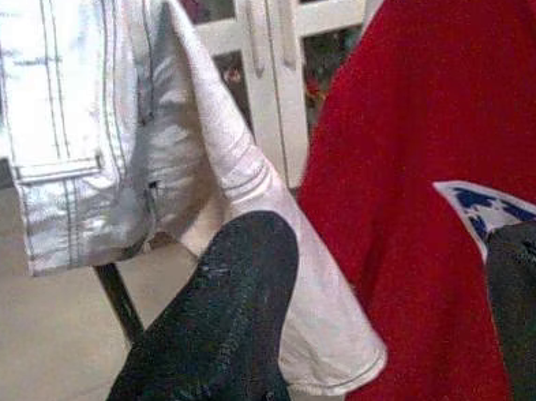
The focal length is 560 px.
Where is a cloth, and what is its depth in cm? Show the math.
Location: (131, 145)
Edge pixels: (23, 216), (230, 95)
Apparent span = √((230 - 23)² + (216 - 95)²) = 240 px
Actual span ≈ 14.9 cm
Distance from the camera = focal length × actual span / apparent span = 560 × 14.9 / 240 = 34.8 cm
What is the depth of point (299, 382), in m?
0.51
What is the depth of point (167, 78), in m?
0.36
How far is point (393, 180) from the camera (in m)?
0.42
